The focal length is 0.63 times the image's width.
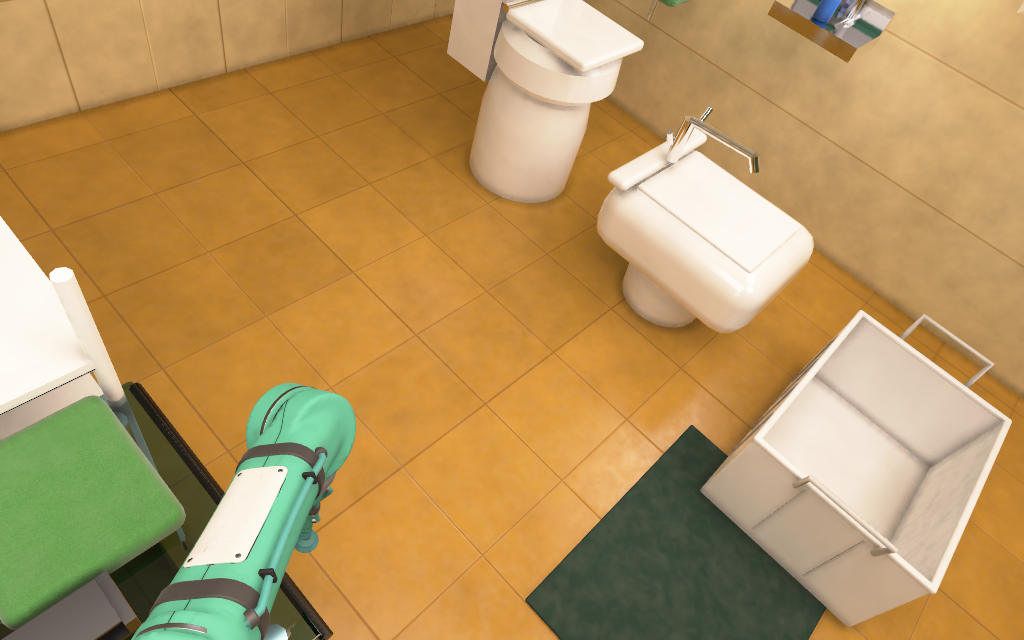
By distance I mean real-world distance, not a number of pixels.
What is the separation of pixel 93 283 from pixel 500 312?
4.279 feet

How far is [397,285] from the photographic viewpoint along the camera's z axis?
91.33 inches

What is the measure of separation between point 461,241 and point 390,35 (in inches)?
57.38

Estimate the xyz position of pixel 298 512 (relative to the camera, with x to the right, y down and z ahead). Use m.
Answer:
(-0.172, 0.155, 0.527)

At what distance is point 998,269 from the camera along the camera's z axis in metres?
2.54

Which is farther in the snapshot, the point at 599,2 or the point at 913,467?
the point at 599,2

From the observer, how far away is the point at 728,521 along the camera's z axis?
6.637 feet

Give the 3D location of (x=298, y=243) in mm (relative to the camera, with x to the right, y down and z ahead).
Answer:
(-761, -273, 2337)

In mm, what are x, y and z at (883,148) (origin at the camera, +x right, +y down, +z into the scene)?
(1487, -687, 2625)

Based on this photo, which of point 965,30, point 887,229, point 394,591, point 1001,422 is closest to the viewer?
point 394,591

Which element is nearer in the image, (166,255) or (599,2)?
(166,255)

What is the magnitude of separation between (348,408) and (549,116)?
2.01 meters

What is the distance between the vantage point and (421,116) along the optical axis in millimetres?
2966

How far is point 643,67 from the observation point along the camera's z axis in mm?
3194

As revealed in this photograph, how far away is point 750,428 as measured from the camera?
2.28 metres

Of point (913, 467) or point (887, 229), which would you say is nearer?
point (913, 467)

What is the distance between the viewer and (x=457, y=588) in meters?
1.73

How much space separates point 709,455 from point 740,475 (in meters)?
0.25

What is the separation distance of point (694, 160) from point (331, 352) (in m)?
1.43

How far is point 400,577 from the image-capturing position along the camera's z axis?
171.0 centimetres

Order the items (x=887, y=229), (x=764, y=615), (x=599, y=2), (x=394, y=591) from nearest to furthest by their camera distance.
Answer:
(x=394, y=591)
(x=764, y=615)
(x=887, y=229)
(x=599, y=2)

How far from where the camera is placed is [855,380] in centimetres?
237.3

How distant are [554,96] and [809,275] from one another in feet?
4.66
